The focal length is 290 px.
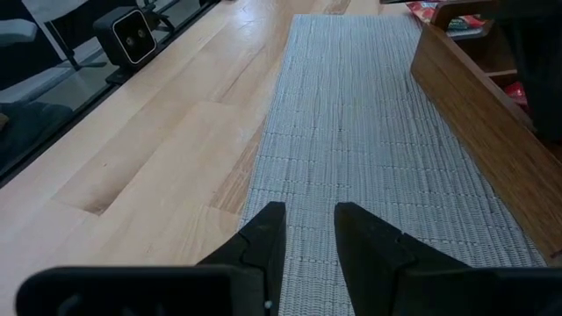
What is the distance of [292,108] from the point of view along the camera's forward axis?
25.5 cm

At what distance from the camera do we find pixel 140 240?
18.1 cm

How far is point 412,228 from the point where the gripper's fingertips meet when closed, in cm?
10.0

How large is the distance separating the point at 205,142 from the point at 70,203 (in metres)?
0.103

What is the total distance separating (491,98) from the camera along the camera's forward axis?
179 millimetres

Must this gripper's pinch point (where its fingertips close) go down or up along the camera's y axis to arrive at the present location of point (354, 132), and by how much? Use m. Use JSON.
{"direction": "up", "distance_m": 0.042}

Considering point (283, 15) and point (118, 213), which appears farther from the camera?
point (283, 15)

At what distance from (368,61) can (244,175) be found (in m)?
0.185

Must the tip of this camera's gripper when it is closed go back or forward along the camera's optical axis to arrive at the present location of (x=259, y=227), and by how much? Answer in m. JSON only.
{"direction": "back", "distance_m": 0.031}

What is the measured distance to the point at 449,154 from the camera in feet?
0.701

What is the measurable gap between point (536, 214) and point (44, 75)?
2.040 m

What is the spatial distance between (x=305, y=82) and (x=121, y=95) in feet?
0.596

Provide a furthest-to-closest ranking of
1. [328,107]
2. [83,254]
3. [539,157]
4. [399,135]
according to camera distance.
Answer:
[328,107], [399,135], [83,254], [539,157]

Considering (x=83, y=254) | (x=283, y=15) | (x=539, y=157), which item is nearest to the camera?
(x=539, y=157)

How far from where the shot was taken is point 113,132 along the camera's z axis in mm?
248

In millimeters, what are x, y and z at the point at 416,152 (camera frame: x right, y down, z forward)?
(101, -6, 217)

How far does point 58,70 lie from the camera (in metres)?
1.592

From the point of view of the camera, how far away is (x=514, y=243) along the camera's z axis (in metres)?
0.168

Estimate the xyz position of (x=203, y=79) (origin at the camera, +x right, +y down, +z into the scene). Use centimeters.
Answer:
(-8.2, -8.3, 29.1)

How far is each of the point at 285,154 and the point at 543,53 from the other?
0.518ft

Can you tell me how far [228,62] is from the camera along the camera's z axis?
12.20 inches

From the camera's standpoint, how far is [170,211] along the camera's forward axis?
0.194 m

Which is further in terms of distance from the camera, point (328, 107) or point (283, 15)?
point (283, 15)

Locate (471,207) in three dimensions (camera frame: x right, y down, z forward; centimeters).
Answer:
(12.2, 3.1, 18.4)

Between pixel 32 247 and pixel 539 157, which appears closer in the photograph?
pixel 539 157

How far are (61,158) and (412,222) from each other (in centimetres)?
27.0

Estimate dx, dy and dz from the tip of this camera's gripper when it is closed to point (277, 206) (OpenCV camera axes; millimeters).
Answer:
(-12, -3, -13)
